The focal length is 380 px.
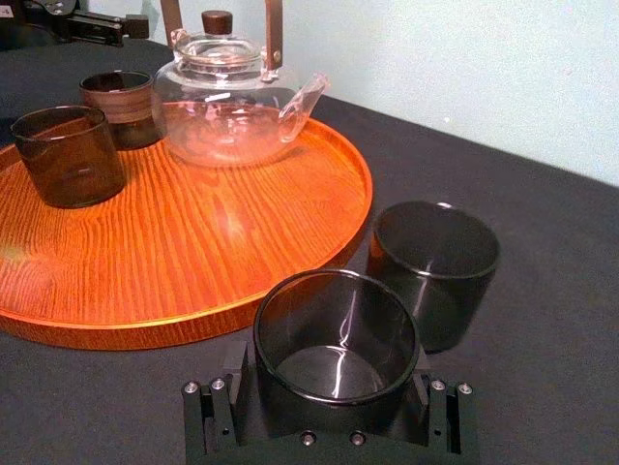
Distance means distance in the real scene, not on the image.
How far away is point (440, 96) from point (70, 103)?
468 millimetres

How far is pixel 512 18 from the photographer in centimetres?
36.8

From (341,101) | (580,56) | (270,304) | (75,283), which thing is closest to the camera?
(270,304)

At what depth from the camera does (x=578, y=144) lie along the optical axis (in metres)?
0.378

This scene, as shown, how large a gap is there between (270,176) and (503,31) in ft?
0.905

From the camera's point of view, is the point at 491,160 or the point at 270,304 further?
the point at 491,160

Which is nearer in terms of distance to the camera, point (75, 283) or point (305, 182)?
point (75, 283)

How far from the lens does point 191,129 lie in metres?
0.334

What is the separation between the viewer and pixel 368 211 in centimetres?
29.2

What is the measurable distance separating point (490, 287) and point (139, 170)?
31.1cm

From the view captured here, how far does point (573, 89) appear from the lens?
36.1 cm

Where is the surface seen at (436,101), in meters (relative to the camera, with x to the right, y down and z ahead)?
(0.149, -0.164, 0.453)

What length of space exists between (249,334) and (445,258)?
0.417 feet

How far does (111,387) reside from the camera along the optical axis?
188mm

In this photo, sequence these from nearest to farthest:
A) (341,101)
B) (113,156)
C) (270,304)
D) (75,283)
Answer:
(270,304) → (75,283) → (113,156) → (341,101)

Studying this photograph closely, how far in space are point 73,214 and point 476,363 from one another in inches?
11.84

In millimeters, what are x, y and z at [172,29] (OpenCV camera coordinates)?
(-132, -198, 358)

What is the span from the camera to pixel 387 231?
0.225 meters

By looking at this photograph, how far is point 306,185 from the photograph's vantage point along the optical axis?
13.30 inches

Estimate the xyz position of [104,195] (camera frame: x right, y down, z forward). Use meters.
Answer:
(-0.168, -0.035, 0.307)

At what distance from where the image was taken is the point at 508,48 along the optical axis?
1.252 ft

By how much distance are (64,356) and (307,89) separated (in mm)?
254

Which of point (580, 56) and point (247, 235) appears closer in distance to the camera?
point (247, 235)
